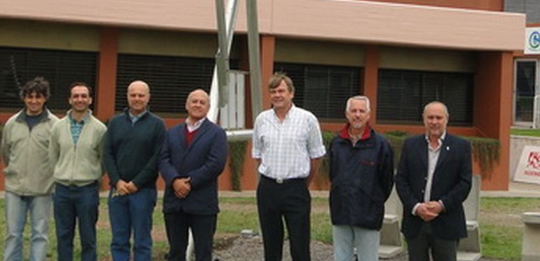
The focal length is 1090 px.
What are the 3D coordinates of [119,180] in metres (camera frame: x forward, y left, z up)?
(8.50, 1.17, -0.39)

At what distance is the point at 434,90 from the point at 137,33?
21.5ft

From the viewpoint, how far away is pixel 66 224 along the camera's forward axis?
875cm

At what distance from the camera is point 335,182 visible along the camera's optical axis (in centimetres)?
783

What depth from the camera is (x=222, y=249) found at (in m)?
11.3

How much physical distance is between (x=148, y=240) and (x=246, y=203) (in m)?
8.06

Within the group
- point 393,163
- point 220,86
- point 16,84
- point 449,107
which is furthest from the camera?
point 449,107

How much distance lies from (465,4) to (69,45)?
9.59 m

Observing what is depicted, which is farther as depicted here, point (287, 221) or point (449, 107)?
point (449, 107)

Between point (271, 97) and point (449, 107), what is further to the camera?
point (449, 107)

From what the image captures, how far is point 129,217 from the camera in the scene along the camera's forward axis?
8.68 m

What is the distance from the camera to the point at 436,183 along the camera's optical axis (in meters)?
7.52

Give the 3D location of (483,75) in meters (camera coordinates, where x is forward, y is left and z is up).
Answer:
(22.06, -4.35, 1.11)

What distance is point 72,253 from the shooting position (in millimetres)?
8975

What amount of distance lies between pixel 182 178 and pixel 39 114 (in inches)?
56.1

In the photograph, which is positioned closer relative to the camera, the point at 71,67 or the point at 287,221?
the point at 287,221

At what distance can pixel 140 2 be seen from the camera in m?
17.9

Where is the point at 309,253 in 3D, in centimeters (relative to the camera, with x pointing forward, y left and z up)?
(809, -29, -91)

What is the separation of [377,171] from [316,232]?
5.18 meters

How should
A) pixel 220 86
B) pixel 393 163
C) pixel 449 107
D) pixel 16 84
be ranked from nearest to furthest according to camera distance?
pixel 393 163
pixel 220 86
pixel 16 84
pixel 449 107

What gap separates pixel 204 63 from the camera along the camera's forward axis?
1940 cm

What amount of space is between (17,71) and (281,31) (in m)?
4.56

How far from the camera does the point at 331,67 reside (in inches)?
814
